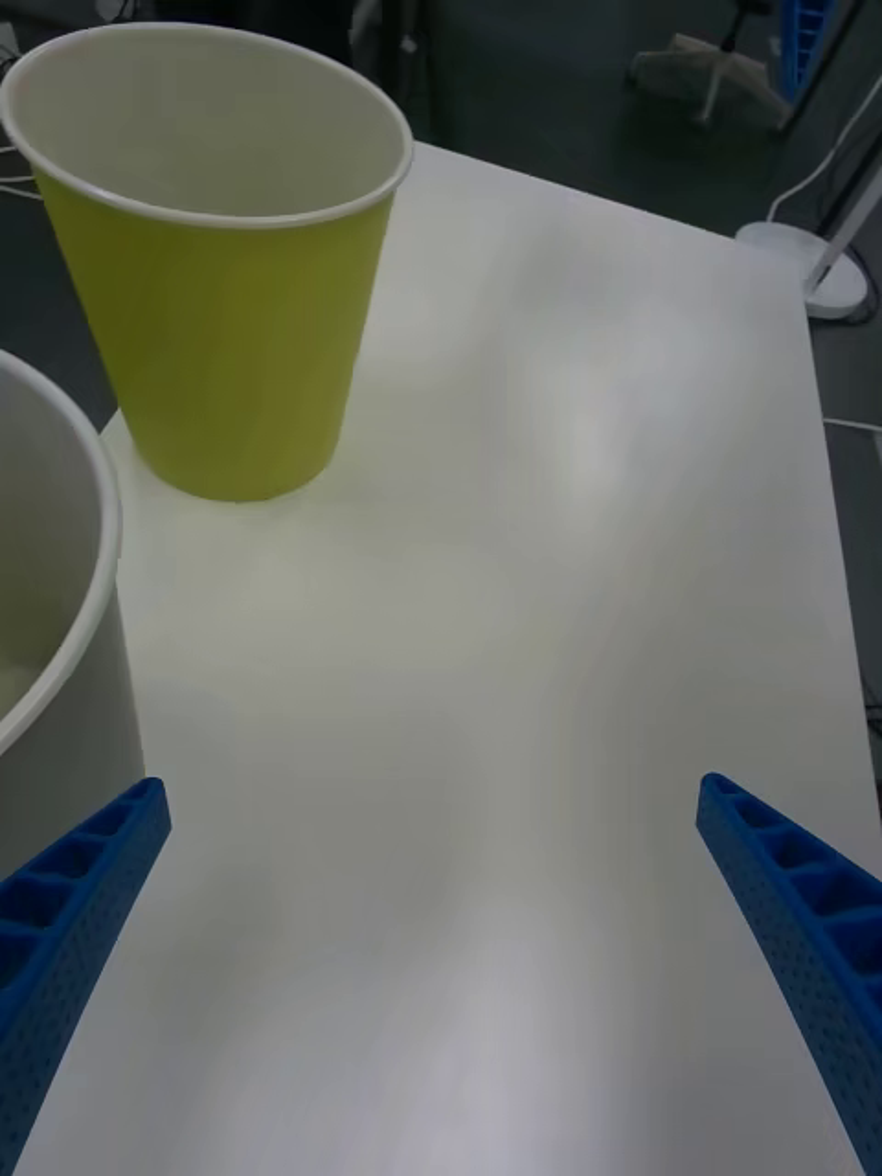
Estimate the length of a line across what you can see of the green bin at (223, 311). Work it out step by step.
Physical size: about 19.6 cm
Opposite edges: (82, 303), (408, 168)
Size in the image = sqrt((408 - 82)^2 + (303 - 168)^2) = 353 px
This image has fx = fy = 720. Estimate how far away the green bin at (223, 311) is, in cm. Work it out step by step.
Depth = focal length * physical size / size in the image = 720 * 19.6 / 353 = 40.0 cm
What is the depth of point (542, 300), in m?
0.742
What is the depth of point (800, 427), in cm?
70.3
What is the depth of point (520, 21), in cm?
325.2
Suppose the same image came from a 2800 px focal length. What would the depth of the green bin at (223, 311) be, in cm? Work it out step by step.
Depth = focal length * physical size / size in the image = 2800 * 19.6 / 353 = 155.5 cm
